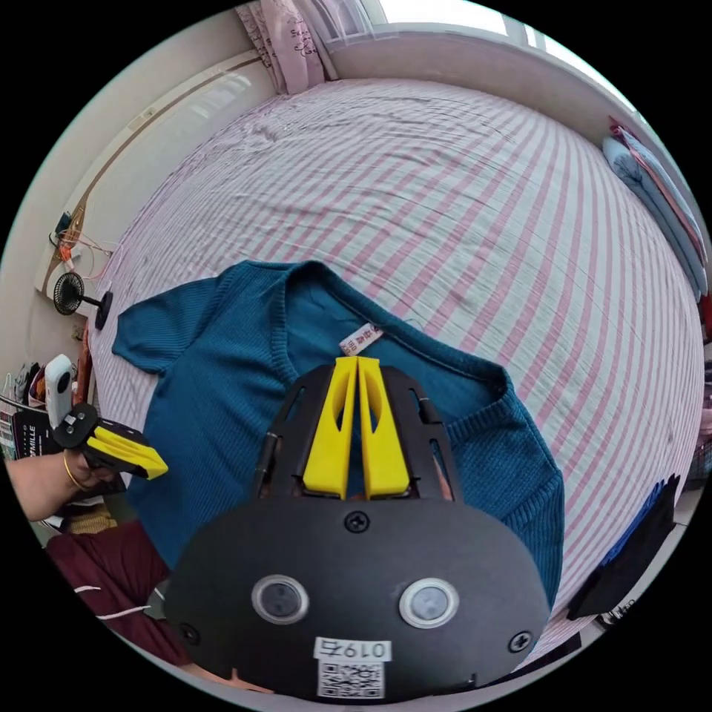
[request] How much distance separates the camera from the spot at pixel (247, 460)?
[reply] 20.5 centimetres
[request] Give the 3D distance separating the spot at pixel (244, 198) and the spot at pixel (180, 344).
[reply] 33.1 centimetres
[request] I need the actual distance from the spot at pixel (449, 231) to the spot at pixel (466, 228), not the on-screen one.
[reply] 2.3 centimetres
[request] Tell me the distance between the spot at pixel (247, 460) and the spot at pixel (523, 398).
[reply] 30.7 centimetres
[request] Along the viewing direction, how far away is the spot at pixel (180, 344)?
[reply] 27.1 centimetres
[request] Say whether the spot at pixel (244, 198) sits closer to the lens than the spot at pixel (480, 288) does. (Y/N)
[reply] N
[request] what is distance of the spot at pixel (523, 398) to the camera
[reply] 16.5 centimetres
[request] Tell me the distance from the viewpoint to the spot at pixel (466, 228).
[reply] 20.3 centimetres
